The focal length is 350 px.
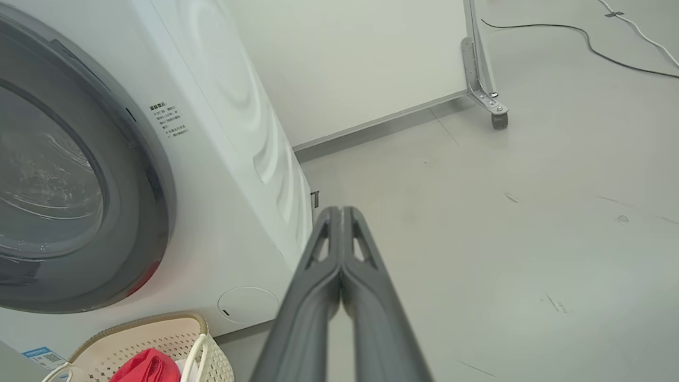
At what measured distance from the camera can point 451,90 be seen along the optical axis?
1147mm

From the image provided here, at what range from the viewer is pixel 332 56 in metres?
1.057

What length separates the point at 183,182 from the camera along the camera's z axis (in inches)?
19.47

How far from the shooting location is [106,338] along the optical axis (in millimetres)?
600

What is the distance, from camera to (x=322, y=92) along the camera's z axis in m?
1.116

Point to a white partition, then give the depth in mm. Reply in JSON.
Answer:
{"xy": [356, 26], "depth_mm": 1019}

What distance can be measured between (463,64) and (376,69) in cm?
27.7

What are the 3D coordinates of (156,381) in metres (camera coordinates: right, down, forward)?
(-0.302, 0.314, 0.524)

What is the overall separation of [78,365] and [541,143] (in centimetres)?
114.7

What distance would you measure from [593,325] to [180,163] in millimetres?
647

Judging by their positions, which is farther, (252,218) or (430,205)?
(430,205)

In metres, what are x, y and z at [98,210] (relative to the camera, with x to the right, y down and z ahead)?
(-0.389, 0.030, 0.528)

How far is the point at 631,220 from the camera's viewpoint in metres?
0.616

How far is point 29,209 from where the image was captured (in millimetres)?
527

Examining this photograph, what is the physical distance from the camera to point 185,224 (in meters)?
0.530

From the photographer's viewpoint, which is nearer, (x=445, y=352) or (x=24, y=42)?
(x=24, y=42)

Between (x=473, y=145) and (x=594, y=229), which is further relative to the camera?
(x=473, y=145)

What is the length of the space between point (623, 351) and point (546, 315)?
0.104m
